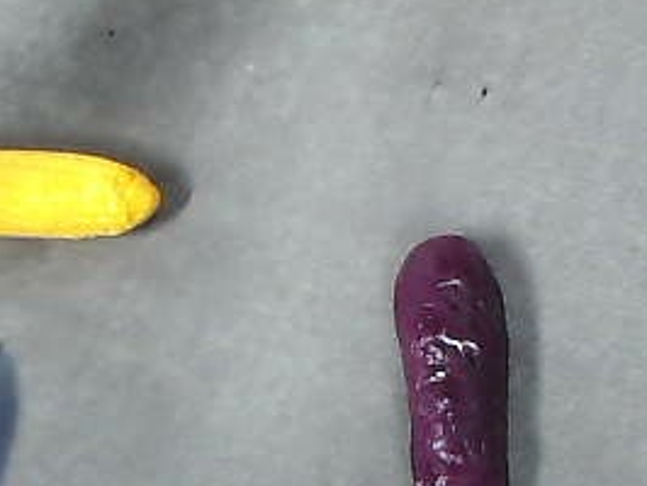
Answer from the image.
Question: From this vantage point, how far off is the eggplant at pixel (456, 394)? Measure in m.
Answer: Roughly 0.414 m from the viewpoint.

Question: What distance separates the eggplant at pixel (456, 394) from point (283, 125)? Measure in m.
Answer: 0.178 m

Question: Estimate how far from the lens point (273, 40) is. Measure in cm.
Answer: Maybe 55.1 cm.

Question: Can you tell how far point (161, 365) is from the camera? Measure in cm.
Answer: It's roughly 51.1 cm from the lens.

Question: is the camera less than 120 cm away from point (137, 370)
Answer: Yes

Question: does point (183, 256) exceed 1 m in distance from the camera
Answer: No

